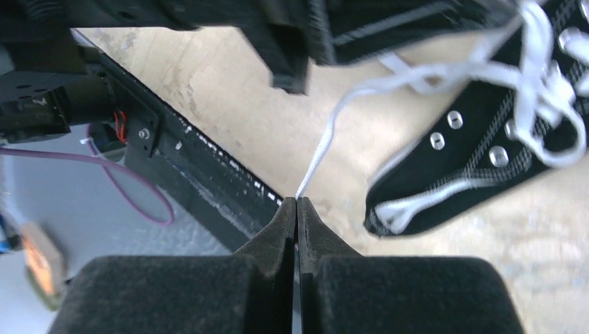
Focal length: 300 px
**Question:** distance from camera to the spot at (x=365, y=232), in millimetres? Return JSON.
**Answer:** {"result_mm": 293}

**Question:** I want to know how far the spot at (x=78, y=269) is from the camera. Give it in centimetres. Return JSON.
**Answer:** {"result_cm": 63.6}

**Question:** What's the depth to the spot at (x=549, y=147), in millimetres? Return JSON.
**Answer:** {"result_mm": 165}

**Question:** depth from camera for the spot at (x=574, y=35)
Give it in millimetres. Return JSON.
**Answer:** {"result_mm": 153}

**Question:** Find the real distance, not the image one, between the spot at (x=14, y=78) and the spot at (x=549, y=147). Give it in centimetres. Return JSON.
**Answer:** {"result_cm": 27.2}

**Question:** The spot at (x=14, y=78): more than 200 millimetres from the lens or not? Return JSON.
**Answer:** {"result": false}

